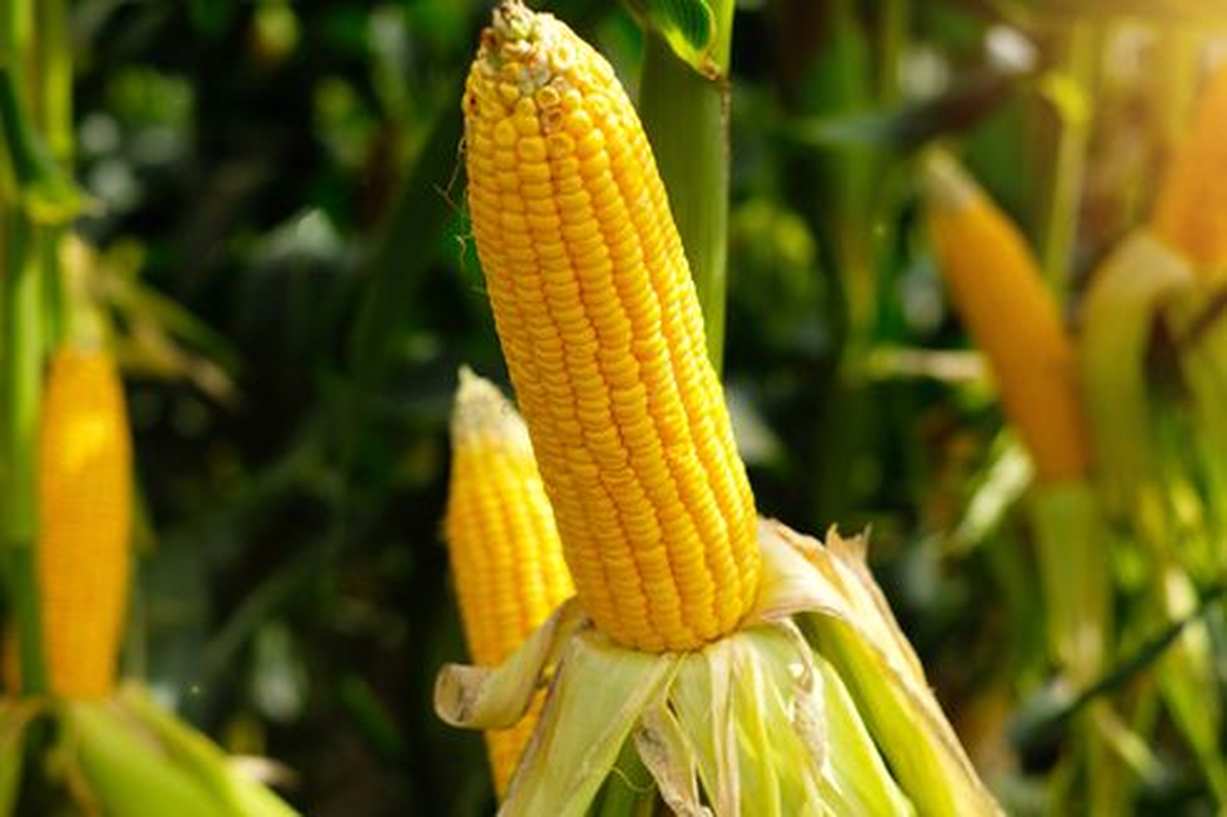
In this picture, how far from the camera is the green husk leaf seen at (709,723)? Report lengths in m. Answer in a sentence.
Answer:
The green husk leaf seen at (709,723) appears at a camera distance of 1.00 m.
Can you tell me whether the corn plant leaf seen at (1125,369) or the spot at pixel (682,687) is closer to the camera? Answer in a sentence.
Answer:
Of the corn plant leaf seen at (1125,369) and the spot at pixel (682,687), nearest the camera position is the spot at pixel (682,687).
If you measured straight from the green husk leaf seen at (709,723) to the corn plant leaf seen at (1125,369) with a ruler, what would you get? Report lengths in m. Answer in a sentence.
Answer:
The segment joining the green husk leaf seen at (709,723) and the corn plant leaf seen at (1125,369) has a length of 0.51 m.
